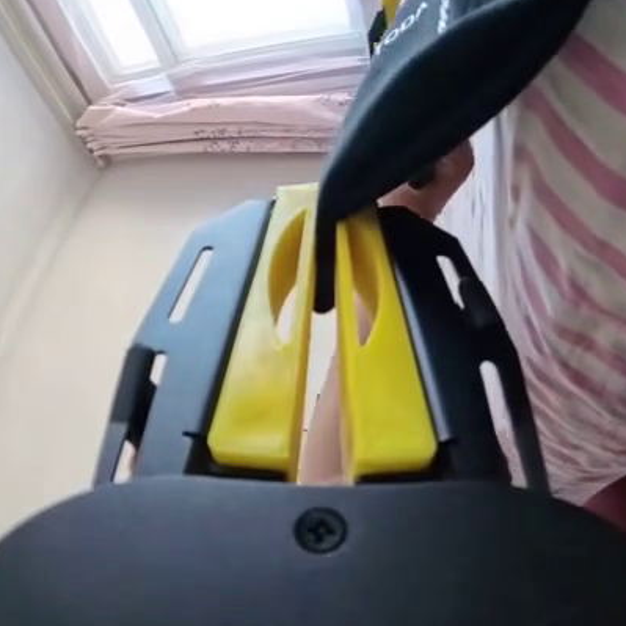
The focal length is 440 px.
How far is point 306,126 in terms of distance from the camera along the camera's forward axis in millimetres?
2719

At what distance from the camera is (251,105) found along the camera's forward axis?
2715mm

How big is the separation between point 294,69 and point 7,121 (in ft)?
7.612

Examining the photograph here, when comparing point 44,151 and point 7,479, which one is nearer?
point 7,479

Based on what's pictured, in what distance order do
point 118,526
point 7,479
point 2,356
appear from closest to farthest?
point 118,526
point 7,479
point 2,356

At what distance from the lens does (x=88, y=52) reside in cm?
290.6

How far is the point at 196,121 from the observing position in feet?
9.637

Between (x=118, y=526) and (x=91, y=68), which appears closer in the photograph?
(x=118, y=526)

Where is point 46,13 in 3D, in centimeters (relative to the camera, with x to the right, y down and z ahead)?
(-225.1, -227.4, 260.6)

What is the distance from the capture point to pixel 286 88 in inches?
107.47

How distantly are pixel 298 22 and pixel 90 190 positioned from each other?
2384 mm

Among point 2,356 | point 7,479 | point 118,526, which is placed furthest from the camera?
point 2,356

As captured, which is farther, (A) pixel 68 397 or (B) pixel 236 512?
(A) pixel 68 397

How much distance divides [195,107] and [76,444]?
2.397 meters

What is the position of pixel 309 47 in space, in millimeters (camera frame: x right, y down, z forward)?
(-27, -1755, 2565)

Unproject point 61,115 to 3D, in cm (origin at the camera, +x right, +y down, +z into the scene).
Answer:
(-222.3, -158.6, 318.0)

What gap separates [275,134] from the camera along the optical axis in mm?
2859

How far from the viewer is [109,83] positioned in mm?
3160

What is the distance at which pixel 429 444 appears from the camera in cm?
6.8

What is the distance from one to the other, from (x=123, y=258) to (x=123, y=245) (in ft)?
0.403

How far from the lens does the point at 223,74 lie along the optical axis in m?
2.818

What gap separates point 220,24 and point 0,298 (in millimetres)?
2654

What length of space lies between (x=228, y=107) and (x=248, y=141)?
30.4cm
